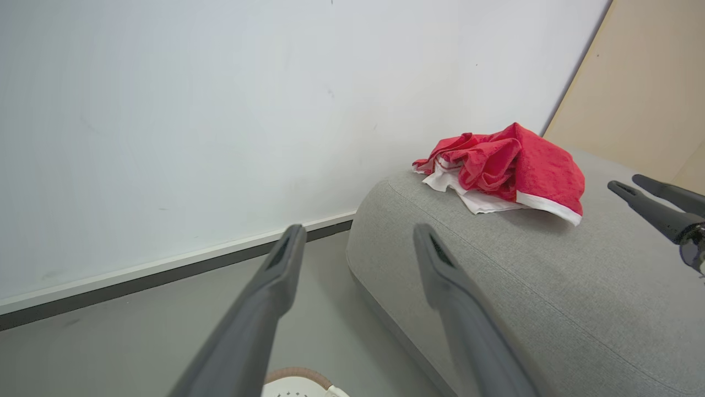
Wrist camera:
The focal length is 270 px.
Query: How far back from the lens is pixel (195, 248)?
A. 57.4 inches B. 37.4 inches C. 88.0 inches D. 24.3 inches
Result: D
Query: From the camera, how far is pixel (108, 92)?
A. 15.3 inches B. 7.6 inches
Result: A
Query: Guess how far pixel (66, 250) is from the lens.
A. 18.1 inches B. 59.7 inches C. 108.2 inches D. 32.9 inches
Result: A
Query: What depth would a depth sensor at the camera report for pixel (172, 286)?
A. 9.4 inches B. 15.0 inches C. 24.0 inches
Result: C
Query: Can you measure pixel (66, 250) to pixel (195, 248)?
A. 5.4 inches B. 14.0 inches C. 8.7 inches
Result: C
